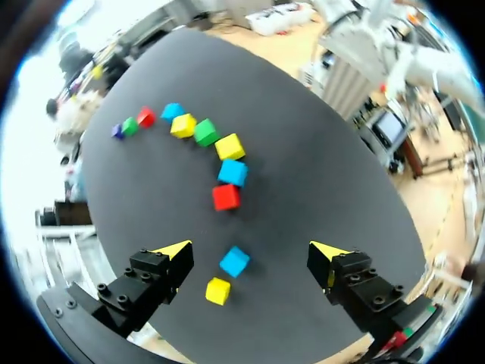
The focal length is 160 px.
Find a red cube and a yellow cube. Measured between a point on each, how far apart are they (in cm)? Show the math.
Red cube: pixel (226, 195), depth ≈ 22.2 cm
Yellow cube: pixel (228, 147), depth ≈ 22.7 cm
Offset in the image plane ≈ 6.9 cm
Depth offset = 22.7 − 22.2 = 0.5 cm
Distance = √(offset in the image plane² + depth offset²) = √(6.9² + 0.5²) = 6.9 cm
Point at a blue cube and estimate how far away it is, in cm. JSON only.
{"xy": [235, 262], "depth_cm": 21.1}
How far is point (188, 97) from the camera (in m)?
0.291
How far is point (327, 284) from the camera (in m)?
0.072
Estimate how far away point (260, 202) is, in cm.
24.1
